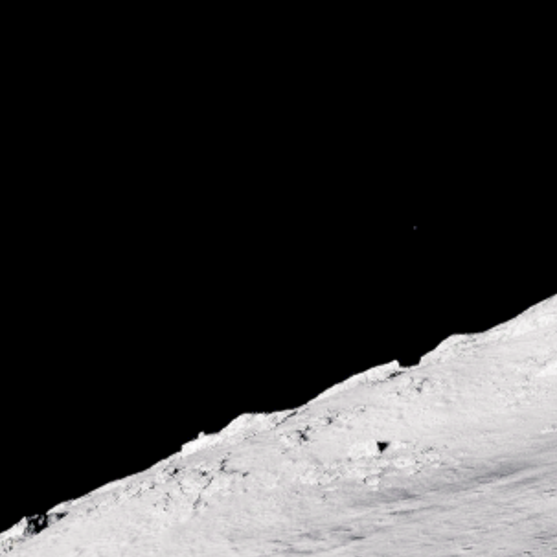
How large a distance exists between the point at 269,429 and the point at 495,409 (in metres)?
22.7

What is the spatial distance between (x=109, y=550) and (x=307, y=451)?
52.7ft

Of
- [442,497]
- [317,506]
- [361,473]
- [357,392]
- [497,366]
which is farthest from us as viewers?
[357,392]

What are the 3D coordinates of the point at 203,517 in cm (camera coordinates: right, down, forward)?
(-501, 1715, 4298)

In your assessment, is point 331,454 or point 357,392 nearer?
point 331,454

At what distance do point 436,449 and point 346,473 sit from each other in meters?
6.74

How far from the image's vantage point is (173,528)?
43126 mm

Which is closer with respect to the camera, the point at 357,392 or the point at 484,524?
the point at 484,524

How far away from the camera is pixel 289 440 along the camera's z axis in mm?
52329

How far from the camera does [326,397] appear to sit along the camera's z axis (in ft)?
217

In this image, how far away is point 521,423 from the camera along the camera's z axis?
138ft

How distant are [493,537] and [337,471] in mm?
20660

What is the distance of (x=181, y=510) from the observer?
45918 millimetres

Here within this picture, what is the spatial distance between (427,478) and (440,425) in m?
10.5

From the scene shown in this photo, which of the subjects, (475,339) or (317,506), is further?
(475,339)

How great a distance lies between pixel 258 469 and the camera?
48039 mm

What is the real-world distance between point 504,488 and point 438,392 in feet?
83.1

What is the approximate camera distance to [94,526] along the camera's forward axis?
50857 mm

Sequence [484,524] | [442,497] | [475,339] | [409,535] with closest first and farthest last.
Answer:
[484,524] → [409,535] → [442,497] → [475,339]

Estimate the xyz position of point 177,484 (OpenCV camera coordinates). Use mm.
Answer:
(-8165, 17687, 51645)

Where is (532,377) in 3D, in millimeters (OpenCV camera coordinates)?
(22869, 9059, 50140)

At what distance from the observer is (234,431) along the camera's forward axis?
225ft

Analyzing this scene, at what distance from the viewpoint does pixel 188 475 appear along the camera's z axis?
51906 millimetres
